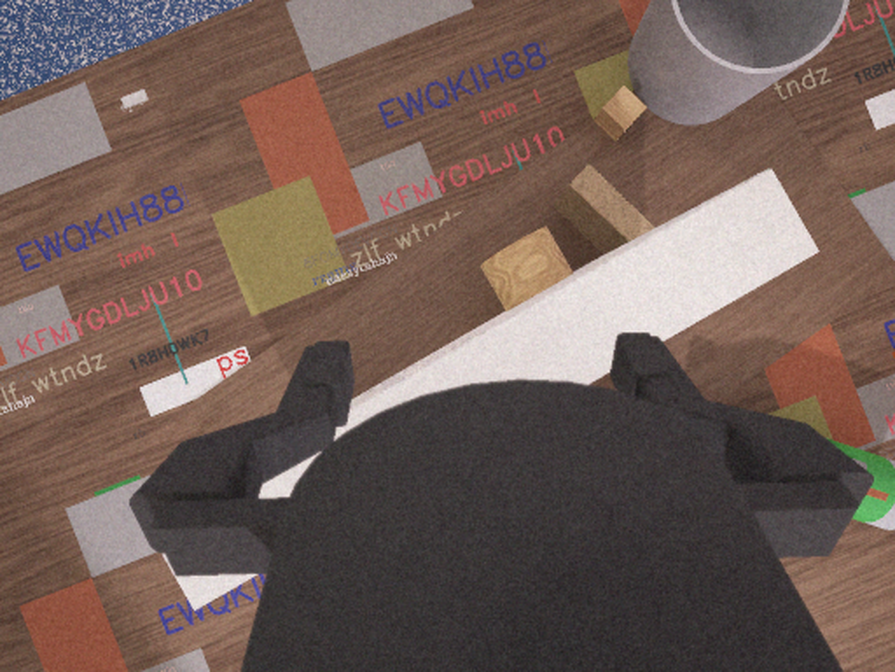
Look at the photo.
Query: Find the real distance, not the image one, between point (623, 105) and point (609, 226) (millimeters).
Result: 89 mm
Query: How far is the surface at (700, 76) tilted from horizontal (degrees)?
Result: 87 deg
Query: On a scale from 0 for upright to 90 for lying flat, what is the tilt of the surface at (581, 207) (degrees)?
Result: 1 deg
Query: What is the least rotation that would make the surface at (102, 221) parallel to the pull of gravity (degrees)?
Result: 90 deg
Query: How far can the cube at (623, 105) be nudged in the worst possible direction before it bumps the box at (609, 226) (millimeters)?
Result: 44 mm
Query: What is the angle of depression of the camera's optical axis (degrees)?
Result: 90 deg
